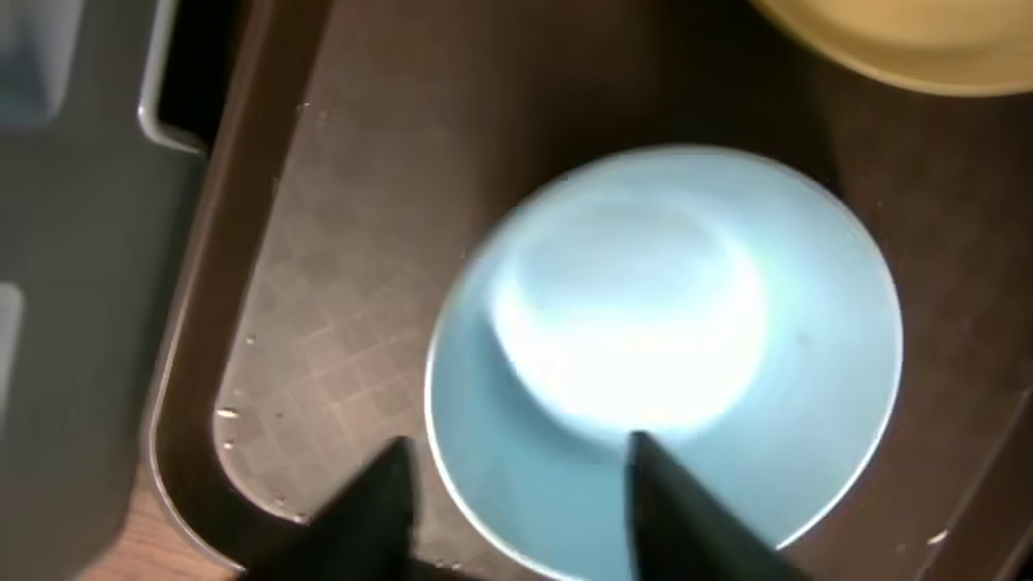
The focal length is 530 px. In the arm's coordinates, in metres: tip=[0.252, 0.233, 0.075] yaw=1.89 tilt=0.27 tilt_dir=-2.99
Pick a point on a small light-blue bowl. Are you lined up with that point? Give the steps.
Small light-blue bowl: at (678, 325)
Where the gripper would land: (502, 362)
Offset right in the image ≈ 0.056 m
Offset up in the image ≈ 0.011 m
Image right, in the arm's axes = (cos(yaw), sin(yaw)) = (cos(1.89), sin(1.89)) = (-0.314, 0.949)
Image up, in the arm's axes = (-sin(yaw), cos(yaw)) = (-0.949, -0.314)
Move = offset right · image right + offset up · image up = 0.056 · (-0.314, 0.949) + 0.011 · (-0.949, -0.314) = (-0.028, 0.050) m
Goal = tip + move = (0.252, 0.233) + (-0.028, 0.050) = (0.224, 0.283) m
Length of the move = √((-0.028)² + 0.050²) = 0.057 m
Lined up (within 0.02 m)? 0.057 ≥ 0.02, so no
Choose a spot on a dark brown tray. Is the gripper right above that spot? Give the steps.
Dark brown tray: at (325, 325)
Where the gripper would land: (502, 362)
Offset right in the image ≈ -0.059 m
Offset up in the image ≈ 0.010 m
Image right, in the arm's axes = (cos(yaw), sin(yaw)) = (cos(1.89), sin(1.89)) = (-0.314, 0.949)
Image up, in the arm's axes = (-sin(yaw), cos(yaw)) = (-0.949, -0.314)
Move = offset right · image right + offset up · image up = -0.059 · (-0.314, 0.949) + 0.010 · (-0.949, -0.314) = (0.009, -0.059) m
Goal = tip + move = (0.252, 0.233) + (0.009, -0.059) = (0.261, 0.174) m
Length of the move = √(0.009² + (-0.059)²) = 0.060 m
Lined up (within 0.02 m)? 0.060 ≥ 0.02, so no
